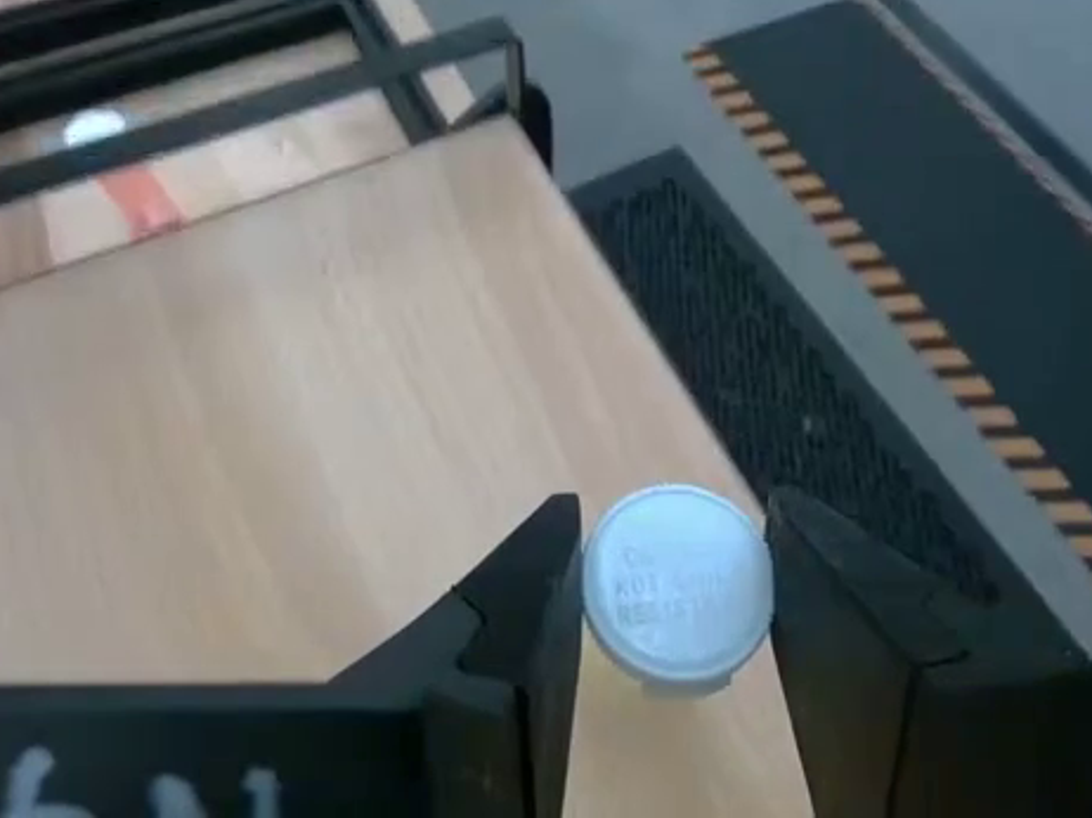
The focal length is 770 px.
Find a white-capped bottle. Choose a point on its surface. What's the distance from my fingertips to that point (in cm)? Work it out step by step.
Where the fingertips would meet: pixel (662, 526), depth ~ 10.9 cm
White-capped bottle: pixel (679, 585), depth ~ 9.7 cm
Ahead = object depth - fingertip depth = 9.7 - 10.9 = -1.2 cm
Right of the fingertips ~ 0.1 cm
Down from the fingertips ~ 0.5 cm
Total distance = sqrt(ahead**2 + right**2 + down**2) = sqrt((-1.2)**2 + 0.1**2 + 0.5**2) = 1.3 cm
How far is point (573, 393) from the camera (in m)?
0.195
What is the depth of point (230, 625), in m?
0.166
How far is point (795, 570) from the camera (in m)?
0.087
